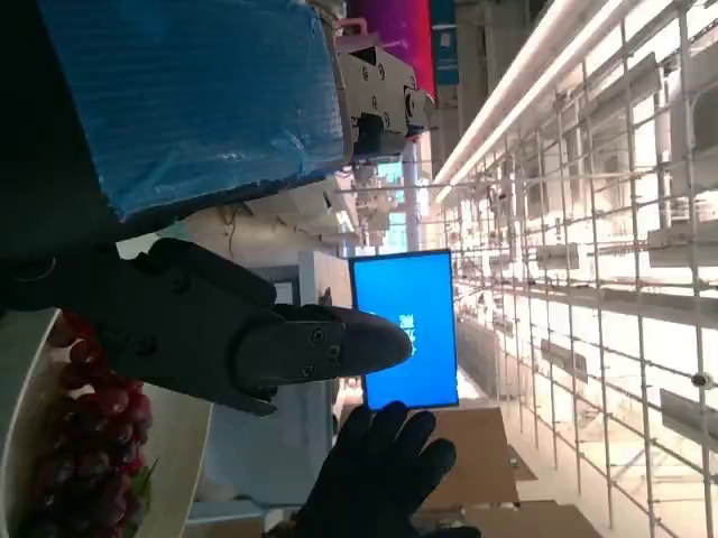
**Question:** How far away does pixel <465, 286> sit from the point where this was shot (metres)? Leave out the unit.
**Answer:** 6.28

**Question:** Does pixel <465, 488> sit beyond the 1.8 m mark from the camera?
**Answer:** Yes

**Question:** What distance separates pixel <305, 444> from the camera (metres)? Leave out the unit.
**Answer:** 1.23

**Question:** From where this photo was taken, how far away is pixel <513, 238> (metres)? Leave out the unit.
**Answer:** 5.82

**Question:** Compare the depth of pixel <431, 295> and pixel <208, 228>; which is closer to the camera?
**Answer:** pixel <431, 295>

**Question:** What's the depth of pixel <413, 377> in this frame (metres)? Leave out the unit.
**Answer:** 1.60

